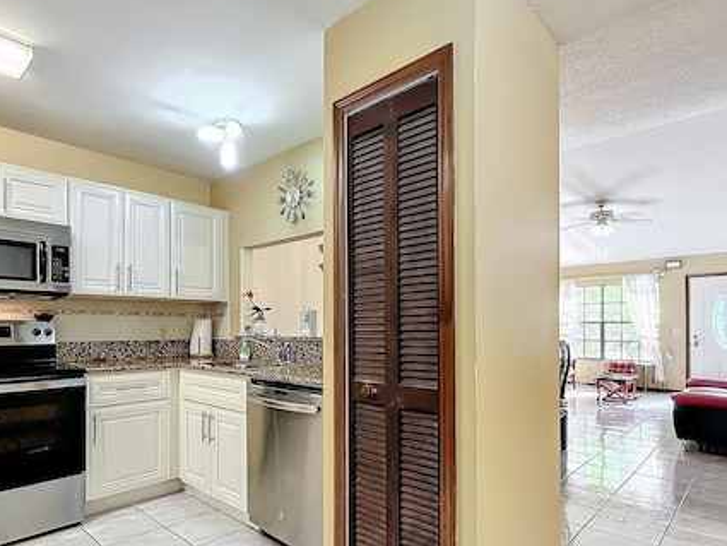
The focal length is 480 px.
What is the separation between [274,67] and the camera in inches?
101

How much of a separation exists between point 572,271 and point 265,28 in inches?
378

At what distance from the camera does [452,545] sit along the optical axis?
1.59 meters

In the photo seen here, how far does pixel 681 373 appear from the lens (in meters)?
8.93

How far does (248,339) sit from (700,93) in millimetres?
3355

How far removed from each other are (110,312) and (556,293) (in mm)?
3072

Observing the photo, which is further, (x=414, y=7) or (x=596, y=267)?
(x=596, y=267)

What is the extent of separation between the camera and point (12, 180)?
2.84 metres

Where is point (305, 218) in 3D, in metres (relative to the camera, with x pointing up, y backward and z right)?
(0.37, -3.46, -0.43)

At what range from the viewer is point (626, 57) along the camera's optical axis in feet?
8.98

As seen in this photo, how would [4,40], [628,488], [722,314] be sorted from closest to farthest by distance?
[4,40], [628,488], [722,314]

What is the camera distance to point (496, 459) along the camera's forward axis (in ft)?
5.60

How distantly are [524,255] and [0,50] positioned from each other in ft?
8.29

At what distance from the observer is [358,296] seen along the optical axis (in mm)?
2034

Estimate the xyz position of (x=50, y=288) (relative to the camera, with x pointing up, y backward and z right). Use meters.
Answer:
(-0.10, -2.88, -1.98)

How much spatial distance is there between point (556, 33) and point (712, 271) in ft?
27.2

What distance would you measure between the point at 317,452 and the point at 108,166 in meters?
2.78

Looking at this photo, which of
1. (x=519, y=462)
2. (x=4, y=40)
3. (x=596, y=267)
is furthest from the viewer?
(x=596, y=267)

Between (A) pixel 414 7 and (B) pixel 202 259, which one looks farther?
(B) pixel 202 259

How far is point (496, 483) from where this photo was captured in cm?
169

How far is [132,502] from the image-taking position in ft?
9.63

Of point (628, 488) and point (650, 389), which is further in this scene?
point (650, 389)

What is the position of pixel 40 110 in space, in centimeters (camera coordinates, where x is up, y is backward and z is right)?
(96, -286, -195)
